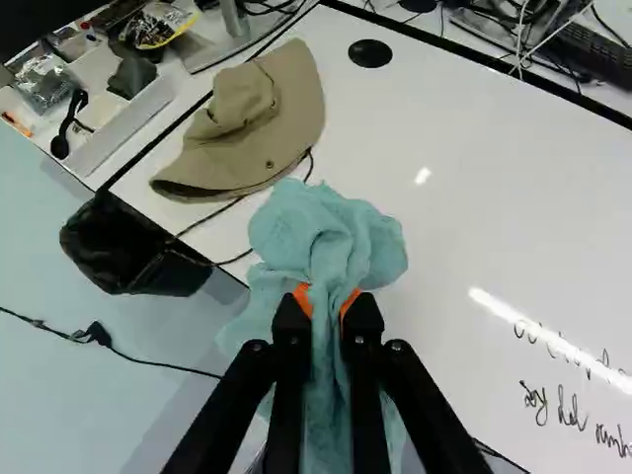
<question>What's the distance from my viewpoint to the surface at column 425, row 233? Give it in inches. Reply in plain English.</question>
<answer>It's 13.0 in away.</answer>
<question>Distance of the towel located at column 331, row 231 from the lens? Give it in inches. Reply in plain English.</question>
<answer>The depth is 5.8 in.</answer>
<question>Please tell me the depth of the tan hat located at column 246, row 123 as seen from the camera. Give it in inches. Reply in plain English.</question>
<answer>Depth: 13.4 in.</answer>
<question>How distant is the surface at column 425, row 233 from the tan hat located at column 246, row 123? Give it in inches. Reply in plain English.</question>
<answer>The distance is about 11.8 in.</answer>
